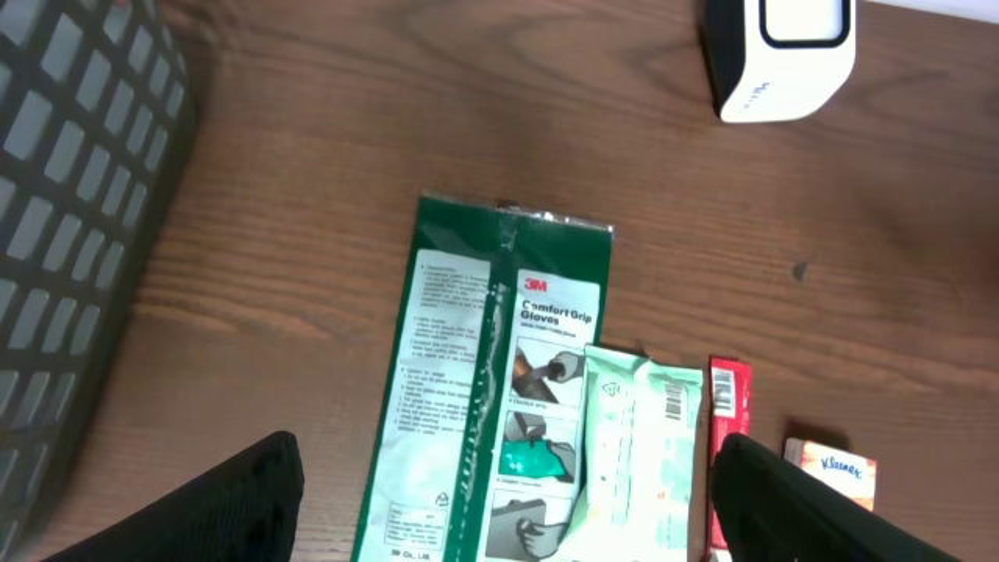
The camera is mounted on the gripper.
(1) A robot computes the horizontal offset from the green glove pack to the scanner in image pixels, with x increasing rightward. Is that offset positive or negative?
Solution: positive
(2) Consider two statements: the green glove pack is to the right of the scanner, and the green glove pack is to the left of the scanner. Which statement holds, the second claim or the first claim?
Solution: the second claim
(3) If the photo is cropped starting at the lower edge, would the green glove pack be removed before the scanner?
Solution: yes
